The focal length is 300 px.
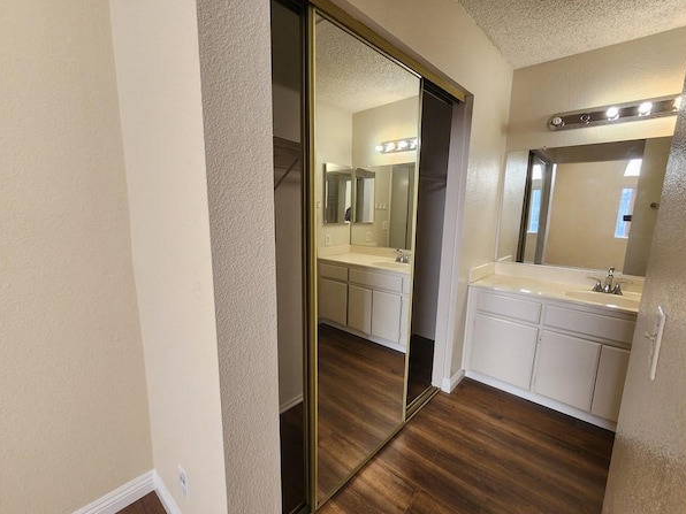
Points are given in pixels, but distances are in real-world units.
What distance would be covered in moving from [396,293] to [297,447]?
1050 millimetres

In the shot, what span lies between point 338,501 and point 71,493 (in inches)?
46.0

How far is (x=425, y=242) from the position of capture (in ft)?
7.21

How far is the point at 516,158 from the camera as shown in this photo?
8.24 feet

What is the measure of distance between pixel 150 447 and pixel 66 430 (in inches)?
15.4

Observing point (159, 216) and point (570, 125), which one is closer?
point (159, 216)

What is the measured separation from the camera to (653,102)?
6.24 feet

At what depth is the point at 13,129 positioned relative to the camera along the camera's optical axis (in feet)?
3.34

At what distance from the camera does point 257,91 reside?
820 millimetres

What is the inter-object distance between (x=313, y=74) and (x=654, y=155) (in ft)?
7.89

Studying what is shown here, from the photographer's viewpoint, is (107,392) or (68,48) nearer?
(68,48)

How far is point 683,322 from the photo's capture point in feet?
1.95

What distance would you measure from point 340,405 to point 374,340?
0.47 m

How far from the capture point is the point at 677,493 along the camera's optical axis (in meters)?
0.51

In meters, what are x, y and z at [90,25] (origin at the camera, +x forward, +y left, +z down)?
(1.13, 0.95, -0.87)

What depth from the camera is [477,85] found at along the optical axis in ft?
6.58

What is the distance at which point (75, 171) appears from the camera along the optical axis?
1148mm

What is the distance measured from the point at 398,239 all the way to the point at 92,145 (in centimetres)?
173

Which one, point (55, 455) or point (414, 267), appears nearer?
point (55, 455)

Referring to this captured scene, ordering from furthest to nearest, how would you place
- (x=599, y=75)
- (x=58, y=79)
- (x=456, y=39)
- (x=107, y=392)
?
(x=599, y=75), (x=456, y=39), (x=107, y=392), (x=58, y=79)

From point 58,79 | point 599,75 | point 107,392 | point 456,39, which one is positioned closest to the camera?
point 58,79

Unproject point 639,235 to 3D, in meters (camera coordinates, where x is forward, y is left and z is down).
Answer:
(2.07, -2.11, -0.16)

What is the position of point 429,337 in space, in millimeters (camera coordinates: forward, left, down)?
(2356, -701, 646)
